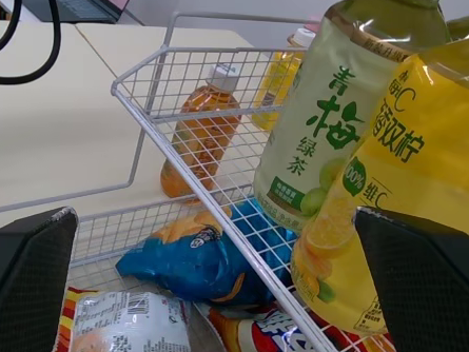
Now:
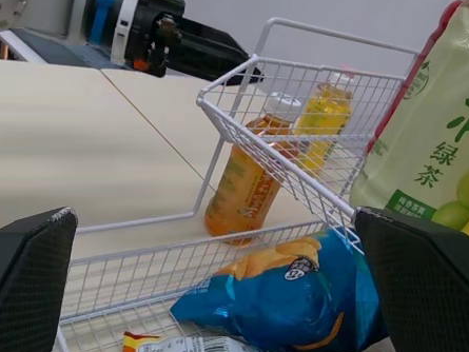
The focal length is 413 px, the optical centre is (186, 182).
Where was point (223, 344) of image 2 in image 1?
[145, 298]
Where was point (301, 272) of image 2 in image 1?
[202, 241]
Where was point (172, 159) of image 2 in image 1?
hidden
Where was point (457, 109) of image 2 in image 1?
[312, 109]
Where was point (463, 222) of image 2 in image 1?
[322, 205]
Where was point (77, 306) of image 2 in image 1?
hidden
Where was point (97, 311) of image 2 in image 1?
hidden
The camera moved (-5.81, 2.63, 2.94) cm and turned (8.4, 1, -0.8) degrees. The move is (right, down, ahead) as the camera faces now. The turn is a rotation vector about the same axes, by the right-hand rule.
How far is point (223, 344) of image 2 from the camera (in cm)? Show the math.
Match in image 1: (145, 298)
Lens distortion: small
With the camera's turn undone = (145, 298) rotated by (-8.4, -1, 0.8) degrees = (133, 366)
Disparity in x = 133 - 223 = -90 px
Pixels from centre = 133 - 186 = -53 px
Depth = (focal length * move right - pixels from centre * move ahead) / disparity = (413 * (-5.81) - (-53) * 2.94) / (-90) = (-2399.53 - (-155.82)) / (-90) = -2243.71 / (-90) = 24.9 cm
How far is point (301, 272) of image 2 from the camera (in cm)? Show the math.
Match in image 1: (202, 241)
Lens distortion: small
With the camera's turn undone = (202, 241) rotated by (-8.4, -1, 0.8) degrees = (194, 305)
Disparity in x = 194 - 301 = -107 px
Pixels from centre = 194 - 186 = 8 px
Depth = (focal length * move right - pixels from centre * move ahead) / disparity = (413 * (-5.81) - 8 * 2.94) / (-107) = (-2399.53 - 23.52) / (-107) = -2423.05 / (-107) = 22.6 cm
